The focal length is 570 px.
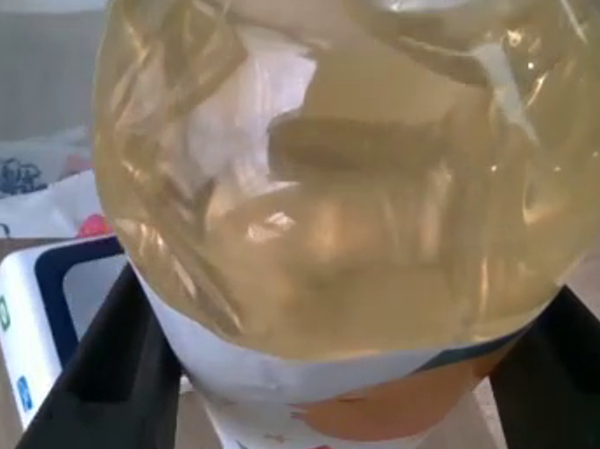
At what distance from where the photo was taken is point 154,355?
3.37 inches

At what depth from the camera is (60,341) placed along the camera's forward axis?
27.5 centimetres

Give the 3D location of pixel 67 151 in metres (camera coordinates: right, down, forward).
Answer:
(-0.157, -0.049, 0.384)

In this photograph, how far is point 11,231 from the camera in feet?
0.921

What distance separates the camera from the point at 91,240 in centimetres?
30.3

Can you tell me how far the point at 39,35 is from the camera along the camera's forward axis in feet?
1.318

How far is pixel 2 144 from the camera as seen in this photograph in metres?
0.360

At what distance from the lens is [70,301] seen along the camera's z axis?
28.7 centimetres

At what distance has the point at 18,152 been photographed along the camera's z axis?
36.4cm

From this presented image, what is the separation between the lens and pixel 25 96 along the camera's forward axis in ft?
1.258
